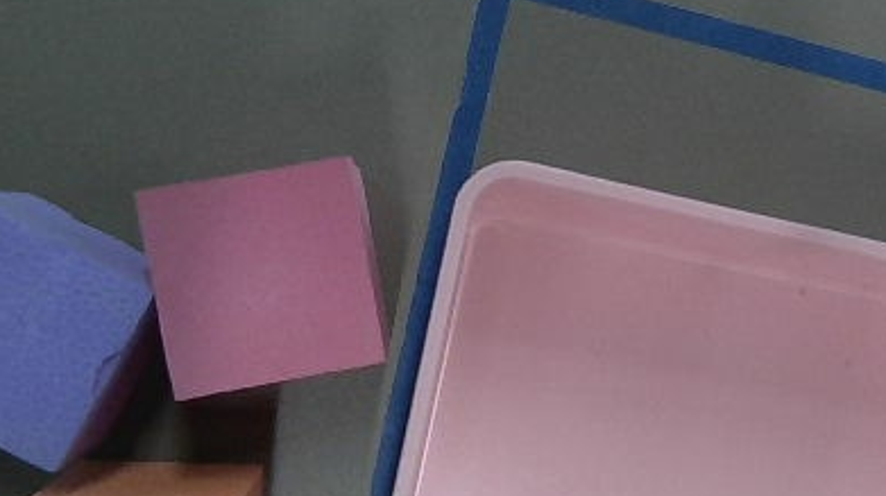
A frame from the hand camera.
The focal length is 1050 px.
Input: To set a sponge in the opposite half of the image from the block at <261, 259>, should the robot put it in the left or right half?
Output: right
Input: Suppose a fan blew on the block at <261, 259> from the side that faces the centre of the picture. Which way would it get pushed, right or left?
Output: left
